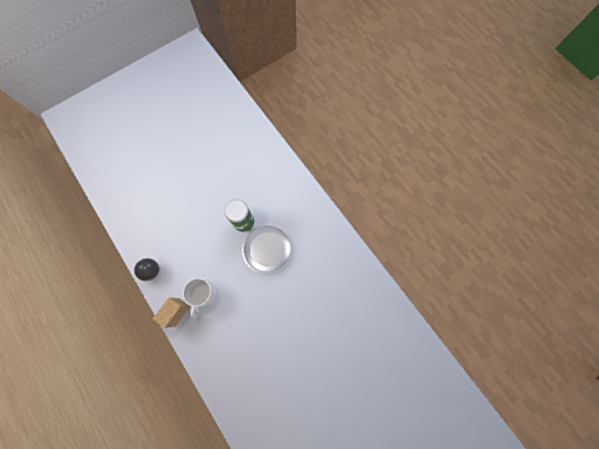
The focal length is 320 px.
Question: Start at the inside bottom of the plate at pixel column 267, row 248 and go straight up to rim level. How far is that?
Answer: roughly 0.010 m

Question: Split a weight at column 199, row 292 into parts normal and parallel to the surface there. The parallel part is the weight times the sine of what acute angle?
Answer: roughly 1°

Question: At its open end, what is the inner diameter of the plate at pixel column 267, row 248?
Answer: roughly 0.143 m

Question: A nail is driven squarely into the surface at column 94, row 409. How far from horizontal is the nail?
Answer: roughly 0°

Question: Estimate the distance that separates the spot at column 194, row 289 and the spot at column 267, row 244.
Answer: roughly 0.247 m

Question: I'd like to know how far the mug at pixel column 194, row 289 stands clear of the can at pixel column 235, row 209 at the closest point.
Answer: roughly 0.171 m

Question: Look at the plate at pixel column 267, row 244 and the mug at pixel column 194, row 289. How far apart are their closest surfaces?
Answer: roughly 0.113 m

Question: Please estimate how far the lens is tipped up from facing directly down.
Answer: roughly 15°

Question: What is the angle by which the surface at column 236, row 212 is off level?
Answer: roughly 1°

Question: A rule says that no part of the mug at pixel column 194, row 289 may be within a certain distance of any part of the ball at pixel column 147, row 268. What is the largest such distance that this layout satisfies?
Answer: roughly 0.101 m

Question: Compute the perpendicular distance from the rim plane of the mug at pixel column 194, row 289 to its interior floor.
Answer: roughly 0.058 m

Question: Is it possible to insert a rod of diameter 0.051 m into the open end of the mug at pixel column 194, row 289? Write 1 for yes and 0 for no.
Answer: 1

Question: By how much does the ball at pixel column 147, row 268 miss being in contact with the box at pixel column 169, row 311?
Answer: roughly 0.086 m

